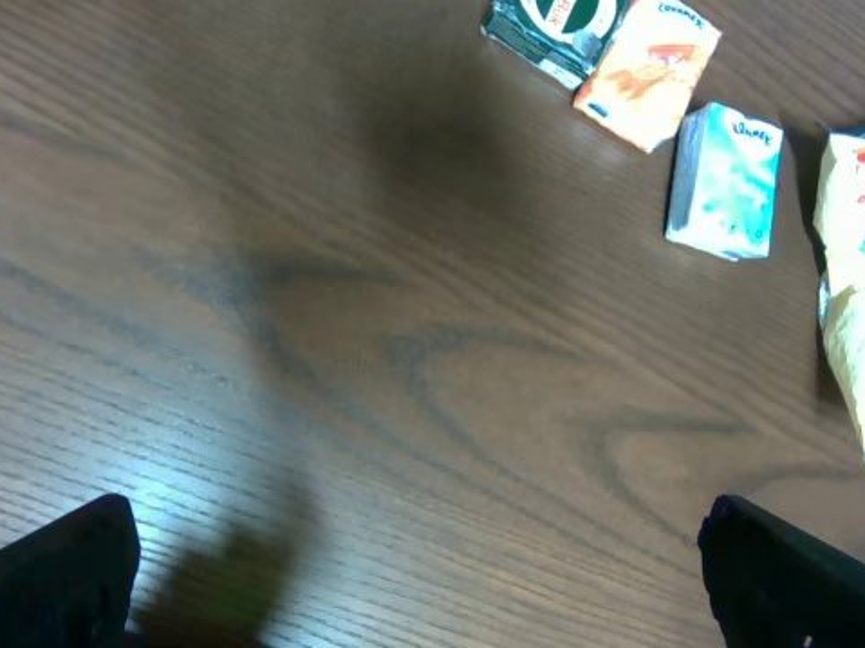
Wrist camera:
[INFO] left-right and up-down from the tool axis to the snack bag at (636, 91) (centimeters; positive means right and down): 11.5, -4.8
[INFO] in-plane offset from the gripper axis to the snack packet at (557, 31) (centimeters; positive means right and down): 7.2, -7.6
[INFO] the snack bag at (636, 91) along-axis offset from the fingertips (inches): 9.9
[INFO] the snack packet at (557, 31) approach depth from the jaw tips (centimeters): 25.4
